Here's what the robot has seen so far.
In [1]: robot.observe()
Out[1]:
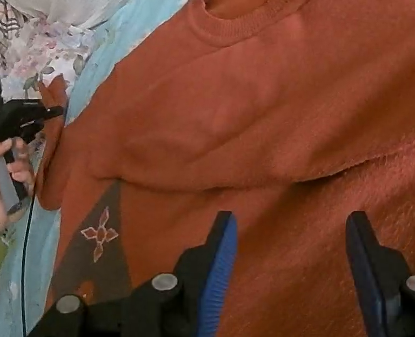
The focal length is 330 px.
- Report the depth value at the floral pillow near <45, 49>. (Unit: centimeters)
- Roughly 67 centimeters.
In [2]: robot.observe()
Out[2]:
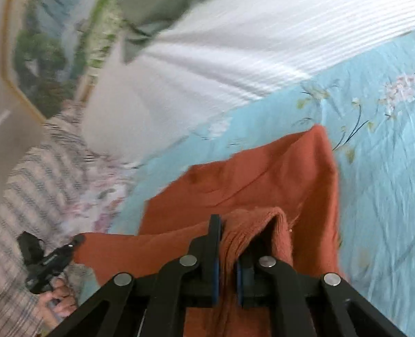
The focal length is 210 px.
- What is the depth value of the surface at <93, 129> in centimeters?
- Roughly 74 centimeters.
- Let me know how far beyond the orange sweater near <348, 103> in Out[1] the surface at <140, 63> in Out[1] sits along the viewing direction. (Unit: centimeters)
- Roughly 21 centimeters.
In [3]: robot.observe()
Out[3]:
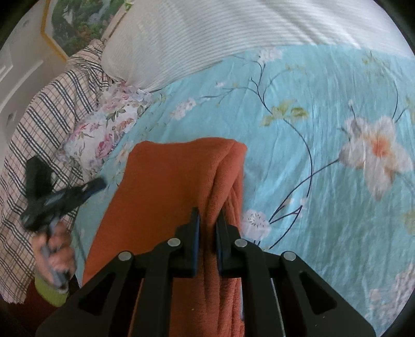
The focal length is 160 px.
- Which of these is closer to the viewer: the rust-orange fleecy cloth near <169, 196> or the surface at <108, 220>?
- The rust-orange fleecy cloth near <169, 196>.
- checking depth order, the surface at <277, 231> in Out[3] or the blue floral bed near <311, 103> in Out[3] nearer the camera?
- The surface at <277, 231> in Out[3].
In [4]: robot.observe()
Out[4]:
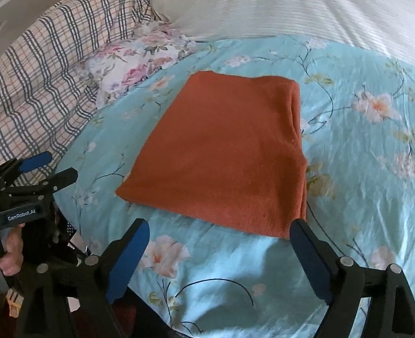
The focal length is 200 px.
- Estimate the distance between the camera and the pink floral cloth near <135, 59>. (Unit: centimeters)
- Roughly 56 centimeters.
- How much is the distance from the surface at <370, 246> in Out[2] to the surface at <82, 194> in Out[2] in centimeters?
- Roughly 91 centimeters.
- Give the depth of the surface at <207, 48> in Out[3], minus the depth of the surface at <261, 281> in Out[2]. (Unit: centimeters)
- 26 centimeters.
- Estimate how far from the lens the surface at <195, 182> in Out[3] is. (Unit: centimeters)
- Roughly 15 centimeters.
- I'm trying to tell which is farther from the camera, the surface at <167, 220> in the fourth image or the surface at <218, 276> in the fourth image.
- The surface at <167, 220> in the fourth image.
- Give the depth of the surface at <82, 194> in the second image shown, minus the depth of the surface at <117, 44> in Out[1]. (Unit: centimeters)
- 23 centimeters.
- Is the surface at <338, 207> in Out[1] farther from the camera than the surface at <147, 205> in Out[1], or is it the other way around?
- The surface at <147, 205> in Out[1].
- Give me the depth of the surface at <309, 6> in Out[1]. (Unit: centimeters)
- Roughly 22 centimeters.
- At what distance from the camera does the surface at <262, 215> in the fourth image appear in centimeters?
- Roughly 18 centimeters.
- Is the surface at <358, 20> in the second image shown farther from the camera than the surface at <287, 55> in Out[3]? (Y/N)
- Y.
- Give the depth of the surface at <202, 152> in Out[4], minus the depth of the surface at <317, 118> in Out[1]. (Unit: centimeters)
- 7 centimeters.
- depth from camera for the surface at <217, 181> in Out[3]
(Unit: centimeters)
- Roughly 13 centimeters.
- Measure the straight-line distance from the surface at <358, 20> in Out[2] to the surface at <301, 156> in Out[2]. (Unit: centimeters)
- Roughly 37 centimeters.
